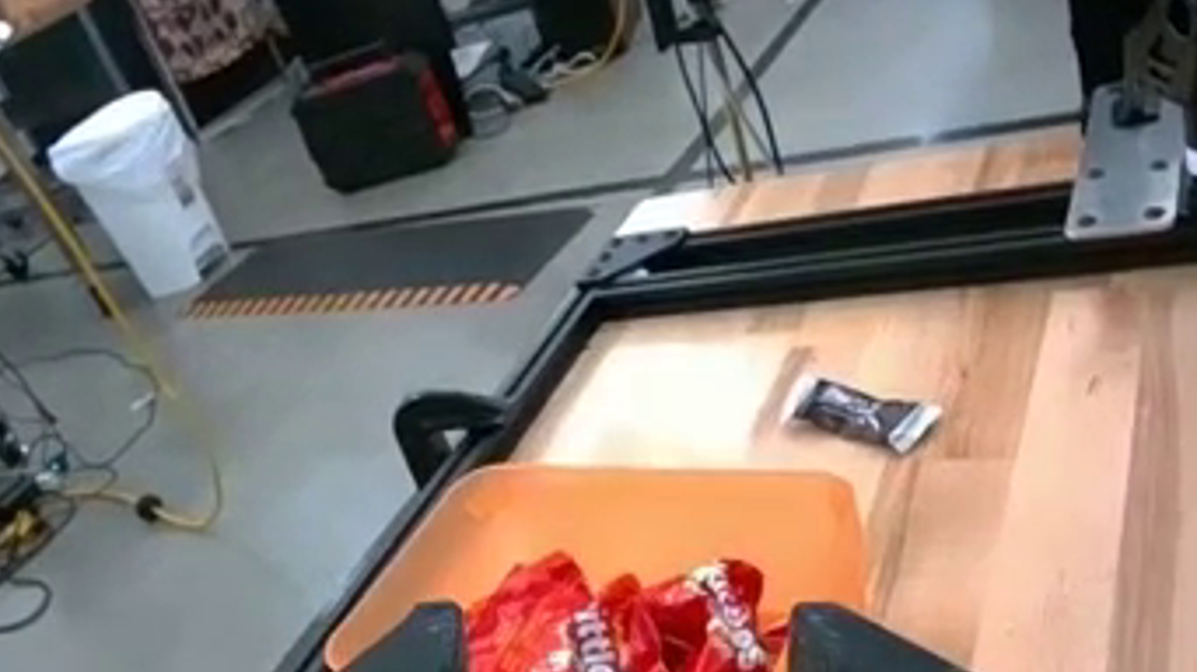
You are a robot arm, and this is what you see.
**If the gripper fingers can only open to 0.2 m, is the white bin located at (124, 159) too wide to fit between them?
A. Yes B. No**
A. Yes

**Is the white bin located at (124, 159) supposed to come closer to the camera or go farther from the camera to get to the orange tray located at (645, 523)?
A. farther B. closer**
B. closer

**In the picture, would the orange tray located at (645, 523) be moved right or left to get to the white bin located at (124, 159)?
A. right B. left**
B. left

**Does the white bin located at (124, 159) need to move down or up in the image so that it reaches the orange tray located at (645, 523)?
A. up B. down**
B. down

